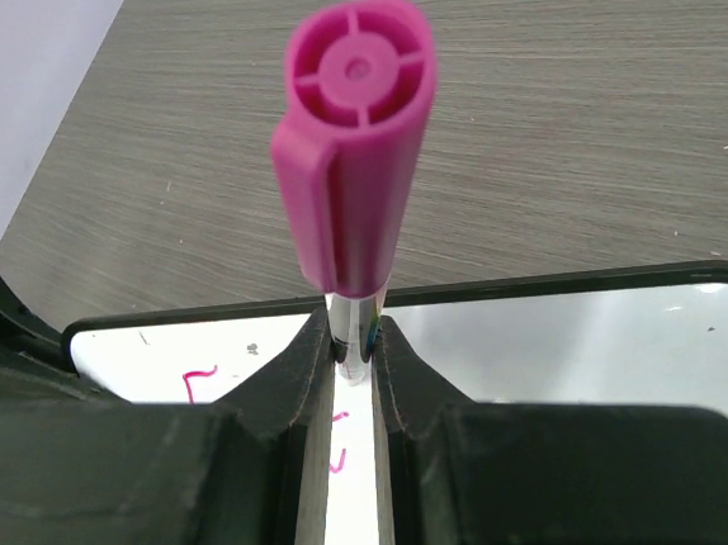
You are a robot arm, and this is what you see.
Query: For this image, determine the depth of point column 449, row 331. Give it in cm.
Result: That's 17.1 cm.
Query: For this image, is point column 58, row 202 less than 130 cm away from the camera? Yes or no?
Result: yes
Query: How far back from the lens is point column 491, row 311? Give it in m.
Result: That's 0.161 m.
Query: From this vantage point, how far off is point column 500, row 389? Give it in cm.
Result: Depth: 17.3 cm.
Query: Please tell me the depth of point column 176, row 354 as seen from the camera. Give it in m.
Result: The camera is 0.233 m from point column 176, row 354.
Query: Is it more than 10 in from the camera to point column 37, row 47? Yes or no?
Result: yes
